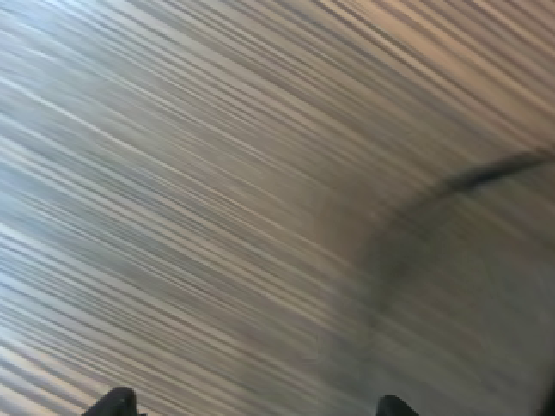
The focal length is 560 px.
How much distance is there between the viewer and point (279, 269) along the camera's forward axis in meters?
0.154

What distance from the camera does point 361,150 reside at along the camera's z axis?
149mm

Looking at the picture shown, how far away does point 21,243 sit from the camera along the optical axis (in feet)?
0.491

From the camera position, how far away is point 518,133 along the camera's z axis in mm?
150

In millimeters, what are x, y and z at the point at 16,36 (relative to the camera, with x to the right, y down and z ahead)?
(-66, -43, 139)

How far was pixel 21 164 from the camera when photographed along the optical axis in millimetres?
145

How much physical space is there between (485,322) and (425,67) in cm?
7.3

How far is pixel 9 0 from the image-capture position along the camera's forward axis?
138mm

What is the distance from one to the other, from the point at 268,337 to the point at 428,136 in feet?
0.232

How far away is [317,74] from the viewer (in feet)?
0.475

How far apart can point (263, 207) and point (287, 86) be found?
32mm

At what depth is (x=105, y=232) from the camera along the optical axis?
0.150 meters

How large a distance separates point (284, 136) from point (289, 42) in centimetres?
2.4

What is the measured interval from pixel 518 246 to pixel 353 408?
66 millimetres

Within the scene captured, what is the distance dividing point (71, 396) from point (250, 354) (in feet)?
0.176

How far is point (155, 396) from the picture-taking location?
6.30 inches

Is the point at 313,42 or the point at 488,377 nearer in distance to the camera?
the point at 313,42

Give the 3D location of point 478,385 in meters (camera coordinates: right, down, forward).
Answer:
(0.059, 0.052, 0.164)

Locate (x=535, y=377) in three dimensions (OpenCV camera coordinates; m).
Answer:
(0.076, 0.050, 0.164)
